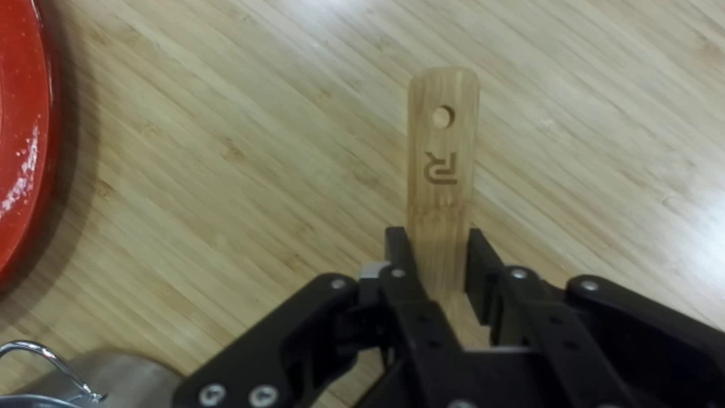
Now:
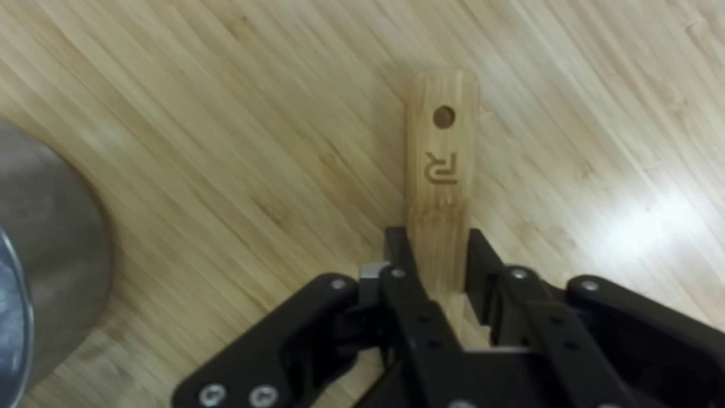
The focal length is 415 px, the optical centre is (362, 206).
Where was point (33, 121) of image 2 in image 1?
[156, 349]
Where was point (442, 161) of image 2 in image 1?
moved
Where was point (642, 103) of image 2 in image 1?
[634, 263]
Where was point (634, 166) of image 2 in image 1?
hidden
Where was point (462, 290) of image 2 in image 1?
on the gripper
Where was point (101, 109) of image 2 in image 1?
[201, 333]
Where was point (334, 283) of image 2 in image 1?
on the gripper
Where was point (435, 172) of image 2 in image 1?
moved
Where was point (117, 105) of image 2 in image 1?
[212, 329]
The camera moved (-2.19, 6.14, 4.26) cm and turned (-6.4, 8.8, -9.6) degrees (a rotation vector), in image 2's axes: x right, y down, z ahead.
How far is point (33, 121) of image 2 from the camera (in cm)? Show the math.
In image 1: (156, 349)
Lens distortion: small
Without the rotation = (156, 349) rotated by (6.4, -8.8, 9.6) degrees = (58, 266)
Parallax in y = 266 − 121 = 145 px
Pixels from centre = 266 − 206 = 60 px
Depth = (focal length × move down − pixels from centre × move ahead) ÷ parallax = (415 × 6.14 − 60 × 4.26) ÷ 145 = (2548.1 − 255.6) ÷ 145 = 2292.5 ÷ 145 = 15.8 cm
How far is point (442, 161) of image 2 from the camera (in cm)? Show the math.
In image 1: it moved, so can't triangulate
Depth by eye ≈ 14.5 cm
